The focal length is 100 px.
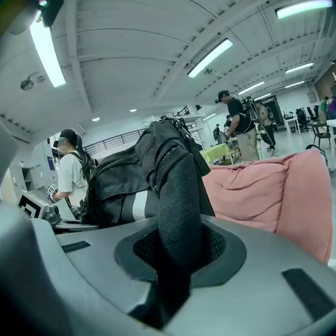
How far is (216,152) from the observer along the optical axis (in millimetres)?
1806

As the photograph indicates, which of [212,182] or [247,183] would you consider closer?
[247,183]

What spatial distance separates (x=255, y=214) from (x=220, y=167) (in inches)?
10.49

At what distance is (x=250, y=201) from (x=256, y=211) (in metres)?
0.042

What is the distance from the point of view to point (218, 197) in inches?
16.10

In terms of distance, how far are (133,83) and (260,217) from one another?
10.029 ft

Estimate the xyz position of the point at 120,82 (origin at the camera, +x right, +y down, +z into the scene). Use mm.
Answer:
(-1149, -1897, 1770)

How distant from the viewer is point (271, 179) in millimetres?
223

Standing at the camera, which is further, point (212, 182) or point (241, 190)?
point (212, 182)

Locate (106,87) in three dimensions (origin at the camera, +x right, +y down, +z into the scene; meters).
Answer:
(-1.444, -1.768, 1.721)

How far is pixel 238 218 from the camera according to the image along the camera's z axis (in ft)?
1.056

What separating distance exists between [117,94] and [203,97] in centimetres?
351.7

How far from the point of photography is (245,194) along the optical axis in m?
0.301

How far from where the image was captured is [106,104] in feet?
7.571

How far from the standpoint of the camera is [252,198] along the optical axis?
0.275 m

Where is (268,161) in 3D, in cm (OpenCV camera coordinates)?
(36.9, -2.5, 25.8)

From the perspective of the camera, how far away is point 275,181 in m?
0.211

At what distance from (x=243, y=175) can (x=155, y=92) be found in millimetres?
3353

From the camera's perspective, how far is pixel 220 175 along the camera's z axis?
0.420 metres

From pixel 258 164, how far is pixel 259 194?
11.8 centimetres
